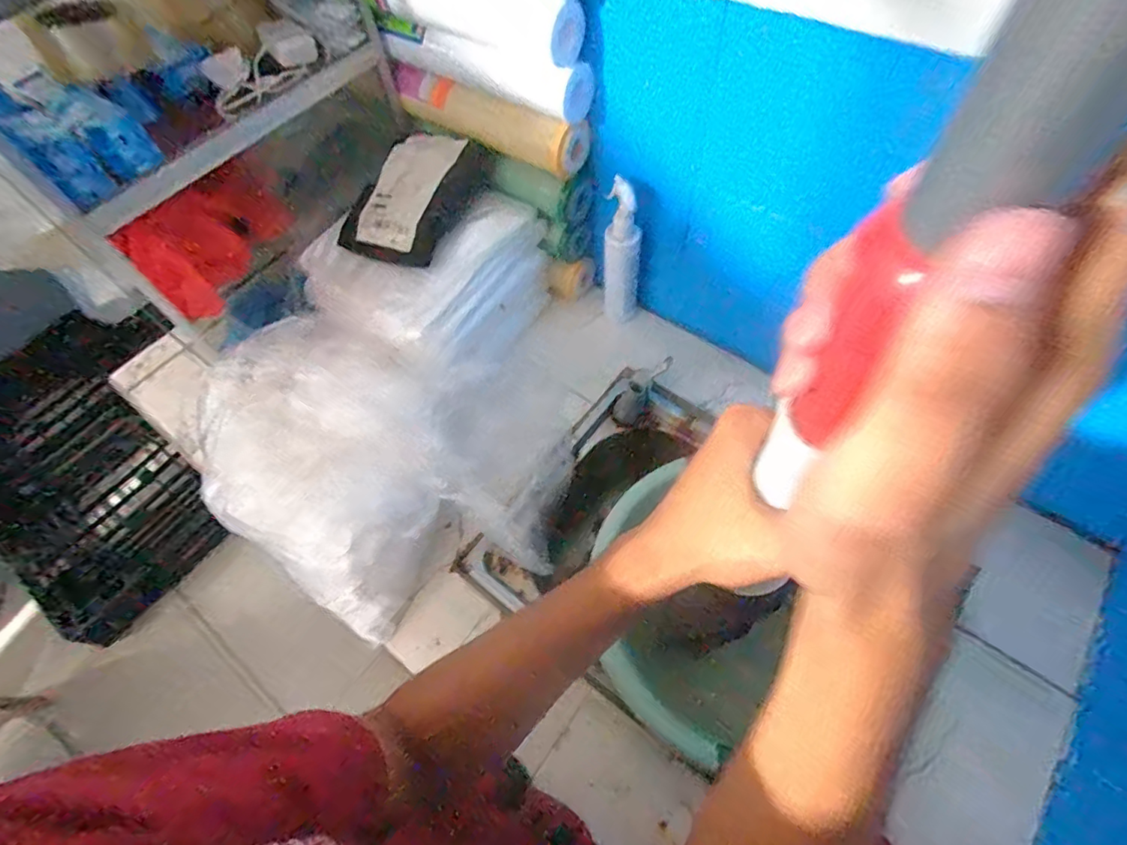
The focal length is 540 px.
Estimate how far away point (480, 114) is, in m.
0.676
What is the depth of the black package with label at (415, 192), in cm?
70.1
